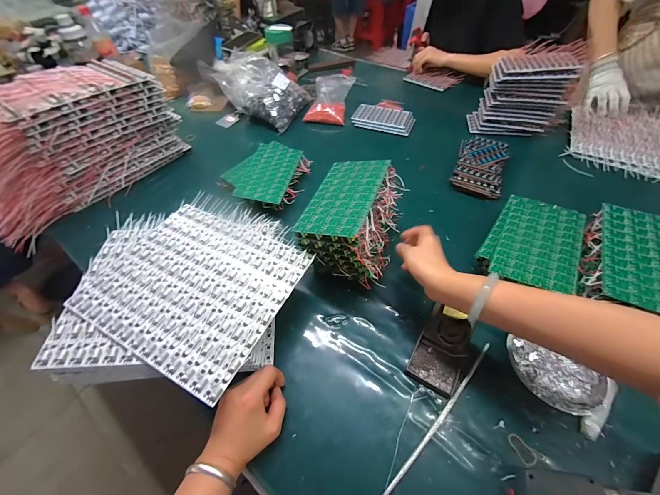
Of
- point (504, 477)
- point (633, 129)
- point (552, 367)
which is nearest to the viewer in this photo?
point (504, 477)

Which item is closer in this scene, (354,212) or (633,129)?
(354,212)

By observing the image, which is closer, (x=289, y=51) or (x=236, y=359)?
(x=236, y=359)

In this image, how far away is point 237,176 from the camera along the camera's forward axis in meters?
0.662

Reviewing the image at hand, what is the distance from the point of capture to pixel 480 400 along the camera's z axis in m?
0.393

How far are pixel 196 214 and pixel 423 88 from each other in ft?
3.000

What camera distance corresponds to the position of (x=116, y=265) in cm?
44.6

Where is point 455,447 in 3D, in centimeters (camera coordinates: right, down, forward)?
(16.3, 26.0, 36.2)

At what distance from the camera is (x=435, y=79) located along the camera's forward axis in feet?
3.433

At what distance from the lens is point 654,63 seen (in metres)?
0.791

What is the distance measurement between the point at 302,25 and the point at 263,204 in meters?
0.995

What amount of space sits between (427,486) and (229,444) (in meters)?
0.244

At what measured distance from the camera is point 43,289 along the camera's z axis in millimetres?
1246

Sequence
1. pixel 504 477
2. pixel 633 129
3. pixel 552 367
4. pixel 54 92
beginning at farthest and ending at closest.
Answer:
pixel 633 129 → pixel 54 92 → pixel 552 367 → pixel 504 477

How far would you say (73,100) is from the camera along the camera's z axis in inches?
22.23

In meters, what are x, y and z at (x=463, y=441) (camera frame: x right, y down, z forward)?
(0.176, 0.255, 0.367)

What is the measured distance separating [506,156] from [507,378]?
0.530 metres

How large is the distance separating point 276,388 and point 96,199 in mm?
630

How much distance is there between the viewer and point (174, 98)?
1.001m

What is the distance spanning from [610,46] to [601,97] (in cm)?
14.8

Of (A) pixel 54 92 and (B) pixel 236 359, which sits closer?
(B) pixel 236 359

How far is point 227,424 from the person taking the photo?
338mm

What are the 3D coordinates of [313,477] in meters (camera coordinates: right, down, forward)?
(-0.020, 0.288, 0.349)
